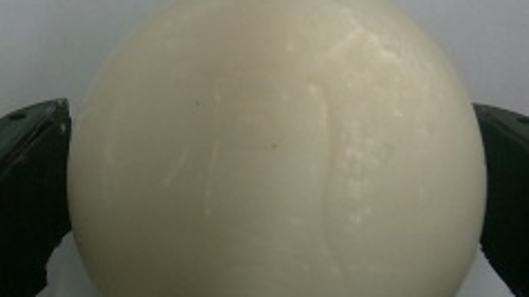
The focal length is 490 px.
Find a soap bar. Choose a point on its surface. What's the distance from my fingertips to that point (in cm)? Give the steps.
Where the fingertips would meet: at (260, 146), depth ≈ 11.4 cm
Soap bar: at (275, 164), depth ≈ 6.8 cm
Forward = object depth − fingertip depth = 6.8 − 11.4 = -4.6 cm
Right of the fingertips ≈ -0.2 cm
Down from the fingertips ≈ 0.0 cm
Total distance = √(forward² + right² + down²) = √((-4.6)² + (-0.2)² + 0.0²) = 4.6 cm
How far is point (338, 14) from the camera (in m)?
0.069
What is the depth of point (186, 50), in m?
0.071
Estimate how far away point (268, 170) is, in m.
0.068
